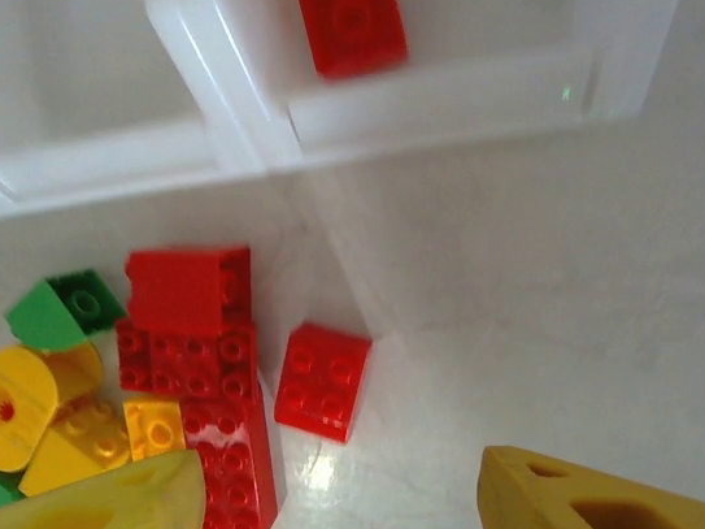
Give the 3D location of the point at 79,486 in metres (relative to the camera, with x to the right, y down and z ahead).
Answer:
(-0.041, 0.033, 0.073)

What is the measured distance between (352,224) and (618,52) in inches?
4.20

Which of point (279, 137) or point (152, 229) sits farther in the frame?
point (152, 229)

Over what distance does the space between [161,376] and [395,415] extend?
0.101 meters

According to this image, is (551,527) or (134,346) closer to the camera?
(551,527)

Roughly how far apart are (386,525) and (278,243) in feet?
0.440

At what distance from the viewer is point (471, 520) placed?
21.6cm

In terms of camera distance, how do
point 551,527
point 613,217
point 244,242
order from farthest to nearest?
point 244,242, point 613,217, point 551,527

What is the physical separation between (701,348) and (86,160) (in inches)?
9.28

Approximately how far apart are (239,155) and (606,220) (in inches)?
5.32

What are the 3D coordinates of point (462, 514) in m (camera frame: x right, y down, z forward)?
(0.047, 0.107, 0.217)

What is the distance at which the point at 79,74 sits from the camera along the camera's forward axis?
219mm

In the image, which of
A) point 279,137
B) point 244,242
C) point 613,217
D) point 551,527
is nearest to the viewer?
point 551,527

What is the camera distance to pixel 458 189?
20.0cm

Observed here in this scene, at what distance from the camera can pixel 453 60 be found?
19.3 cm

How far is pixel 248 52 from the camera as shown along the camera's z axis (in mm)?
145

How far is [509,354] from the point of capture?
0.671ft

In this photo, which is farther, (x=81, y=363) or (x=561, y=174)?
(x=81, y=363)

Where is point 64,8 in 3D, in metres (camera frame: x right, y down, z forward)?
(-0.124, -0.110, 0.217)

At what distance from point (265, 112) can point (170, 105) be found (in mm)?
78

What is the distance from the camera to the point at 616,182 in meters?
0.190

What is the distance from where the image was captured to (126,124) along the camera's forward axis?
0.718 ft

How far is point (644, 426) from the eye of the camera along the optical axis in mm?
198
